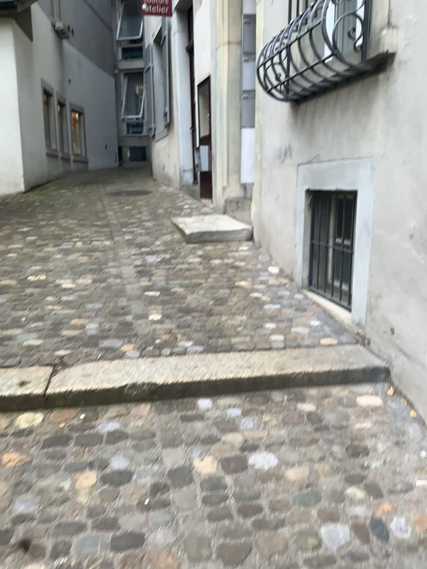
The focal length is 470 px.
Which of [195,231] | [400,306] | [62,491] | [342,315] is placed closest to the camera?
[62,491]

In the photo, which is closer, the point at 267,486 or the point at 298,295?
the point at 267,486

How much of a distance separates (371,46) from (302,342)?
157 cm

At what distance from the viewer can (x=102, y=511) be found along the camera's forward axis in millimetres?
1656

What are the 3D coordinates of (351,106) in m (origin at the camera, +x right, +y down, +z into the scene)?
(0.80, -0.98, 2.72)

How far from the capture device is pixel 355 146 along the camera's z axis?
269 centimetres

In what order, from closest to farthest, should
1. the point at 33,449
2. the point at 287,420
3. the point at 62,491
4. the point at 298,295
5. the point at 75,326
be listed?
the point at 62,491 → the point at 33,449 → the point at 287,420 → the point at 75,326 → the point at 298,295

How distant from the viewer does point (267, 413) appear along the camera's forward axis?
7.11ft

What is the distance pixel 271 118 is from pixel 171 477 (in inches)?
124

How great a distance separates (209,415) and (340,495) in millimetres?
652

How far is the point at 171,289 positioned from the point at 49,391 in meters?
1.30

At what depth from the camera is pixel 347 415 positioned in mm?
2164

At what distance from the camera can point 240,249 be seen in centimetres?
427

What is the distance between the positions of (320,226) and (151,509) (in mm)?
2354

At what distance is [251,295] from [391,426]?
141 cm

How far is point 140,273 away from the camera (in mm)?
3617

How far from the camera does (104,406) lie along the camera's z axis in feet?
7.09

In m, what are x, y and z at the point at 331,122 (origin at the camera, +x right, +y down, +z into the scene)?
(0.75, -0.98, 2.99)

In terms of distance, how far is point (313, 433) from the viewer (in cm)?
206

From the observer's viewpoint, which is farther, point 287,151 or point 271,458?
point 287,151

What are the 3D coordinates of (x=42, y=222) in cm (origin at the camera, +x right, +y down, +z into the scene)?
(-179, -59, 499)

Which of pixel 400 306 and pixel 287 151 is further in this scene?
pixel 287 151

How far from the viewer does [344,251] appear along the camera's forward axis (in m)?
3.24
